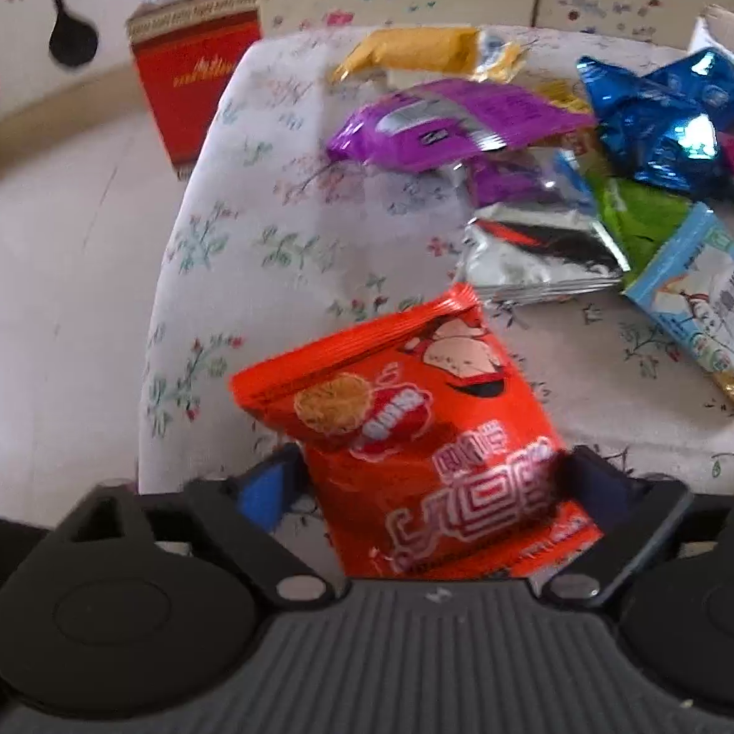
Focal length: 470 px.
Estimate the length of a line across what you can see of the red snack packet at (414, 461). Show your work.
Physical size: about 7.2 cm
Opposite edges: (322, 516), (532, 391)
Size in the image = sqrt((532 - 322)^2 + (516 - 391)^2) = 244 px
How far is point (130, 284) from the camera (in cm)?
53.1
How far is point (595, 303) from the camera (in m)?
0.194
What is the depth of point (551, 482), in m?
0.126
